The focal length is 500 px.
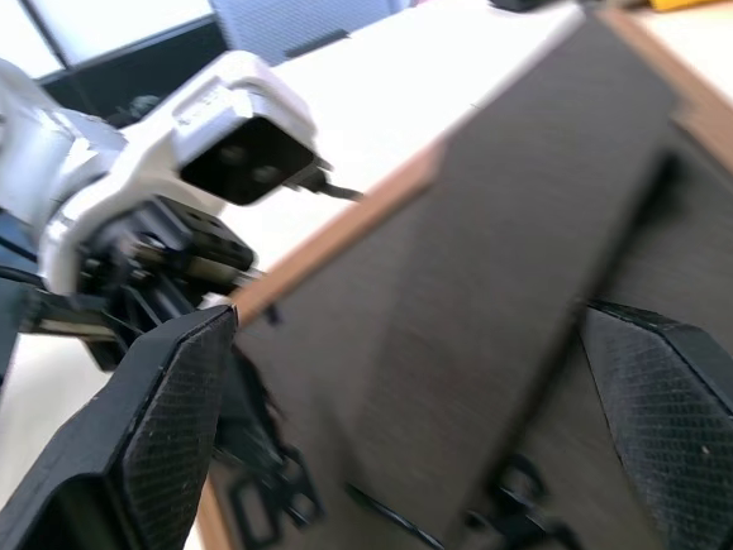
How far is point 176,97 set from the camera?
7.03 inches

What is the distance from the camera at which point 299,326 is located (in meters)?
0.15

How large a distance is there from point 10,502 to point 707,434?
0.09m

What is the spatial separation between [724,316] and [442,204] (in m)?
0.07

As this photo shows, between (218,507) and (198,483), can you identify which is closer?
(198,483)

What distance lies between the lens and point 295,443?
0.14 m

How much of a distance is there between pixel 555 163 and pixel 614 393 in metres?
0.05

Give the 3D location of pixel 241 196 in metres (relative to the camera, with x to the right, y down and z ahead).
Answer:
(-0.050, -0.031, 0.196)

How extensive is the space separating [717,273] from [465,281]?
0.05 metres

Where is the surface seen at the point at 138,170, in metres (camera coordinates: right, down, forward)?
(-0.081, -0.038, 0.175)

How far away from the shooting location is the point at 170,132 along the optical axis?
173 millimetres

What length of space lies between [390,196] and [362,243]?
0.02 metres

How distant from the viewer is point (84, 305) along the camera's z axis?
0.16 meters

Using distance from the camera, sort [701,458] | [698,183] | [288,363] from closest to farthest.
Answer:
[701,458], [698,183], [288,363]

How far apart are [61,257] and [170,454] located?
0.14 metres

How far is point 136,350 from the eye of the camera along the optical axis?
0.08 metres

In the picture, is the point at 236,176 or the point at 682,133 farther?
the point at 236,176

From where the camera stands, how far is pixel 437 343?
0.417 ft

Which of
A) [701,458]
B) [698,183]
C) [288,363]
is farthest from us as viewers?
[288,363]

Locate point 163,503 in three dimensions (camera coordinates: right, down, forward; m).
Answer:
(-0.027, 0.031, 0.066)

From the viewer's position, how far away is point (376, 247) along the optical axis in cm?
14.4

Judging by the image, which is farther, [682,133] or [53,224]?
[53,224]

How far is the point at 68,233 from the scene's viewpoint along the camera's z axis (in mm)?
174
